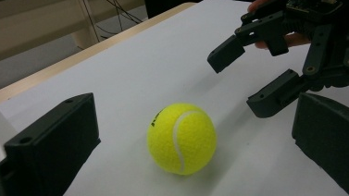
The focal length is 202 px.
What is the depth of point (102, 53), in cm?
44.2
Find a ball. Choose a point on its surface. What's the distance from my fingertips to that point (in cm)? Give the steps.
Where the fingertips would meet: pixel (196, 98), depth: about 11.4 cm
Ball: pixel (181, 138), depth: about 16.9 cm
Forward = object depth - fingertip depth = 16.9 - 11.4 = 5.5 cm
Right of the fingertips: about -0.7 cm
Down from the fingertips: about 3.7 cm
Straight-line distance = sqrt(forward^2 + right^2 + down^2) = sqrt(5.5^2 + (-0.7)^2 + 3.7^2) = 6.7 cm
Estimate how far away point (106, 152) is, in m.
0.235
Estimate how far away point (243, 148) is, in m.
0.221
